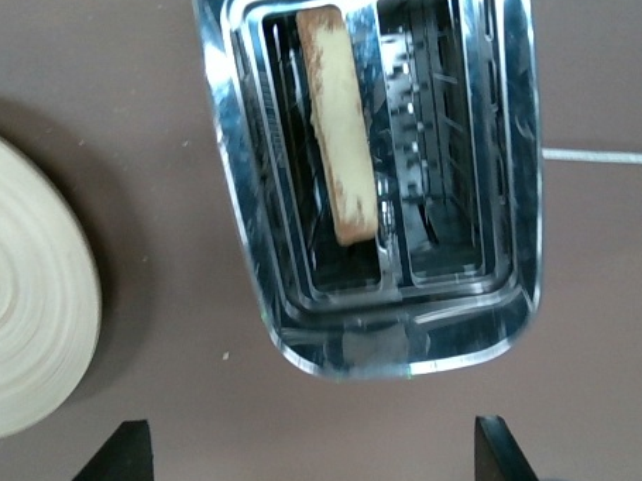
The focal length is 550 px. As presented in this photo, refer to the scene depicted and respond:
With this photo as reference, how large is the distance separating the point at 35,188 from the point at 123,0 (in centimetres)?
15.9

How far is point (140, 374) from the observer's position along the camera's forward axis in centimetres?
52.6

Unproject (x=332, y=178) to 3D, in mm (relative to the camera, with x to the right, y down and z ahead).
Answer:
(5, -27, 233)

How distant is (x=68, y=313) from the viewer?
18.63 inches

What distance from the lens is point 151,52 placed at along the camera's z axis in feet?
1.41

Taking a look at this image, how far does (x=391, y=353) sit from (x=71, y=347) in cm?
31.4

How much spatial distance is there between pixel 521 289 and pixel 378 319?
0.247 ft

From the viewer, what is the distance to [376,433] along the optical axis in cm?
53.0

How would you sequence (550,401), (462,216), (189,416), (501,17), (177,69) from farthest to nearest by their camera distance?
(189,416)
(550,401)
(177,69)
(462,216)
(501,17)

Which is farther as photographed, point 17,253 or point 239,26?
point 17,253

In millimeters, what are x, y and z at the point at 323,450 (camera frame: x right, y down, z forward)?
(3, 207, 540)

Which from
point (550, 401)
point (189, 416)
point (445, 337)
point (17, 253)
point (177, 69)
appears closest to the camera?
point (445, 337)

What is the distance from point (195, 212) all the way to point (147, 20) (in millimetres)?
155

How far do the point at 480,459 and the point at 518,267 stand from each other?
153 millimetres

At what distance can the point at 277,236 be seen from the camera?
0.28 meters

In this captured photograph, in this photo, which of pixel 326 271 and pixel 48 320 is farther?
pixel 48 320

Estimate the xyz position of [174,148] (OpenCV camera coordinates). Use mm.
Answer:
(-120, -75, 452)

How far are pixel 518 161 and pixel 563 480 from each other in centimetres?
41.8

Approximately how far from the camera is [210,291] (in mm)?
491

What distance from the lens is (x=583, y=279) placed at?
46.2 centimetres

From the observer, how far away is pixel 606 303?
0.47 meters

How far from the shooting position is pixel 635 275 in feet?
1.50

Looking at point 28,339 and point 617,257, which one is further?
point 28,339
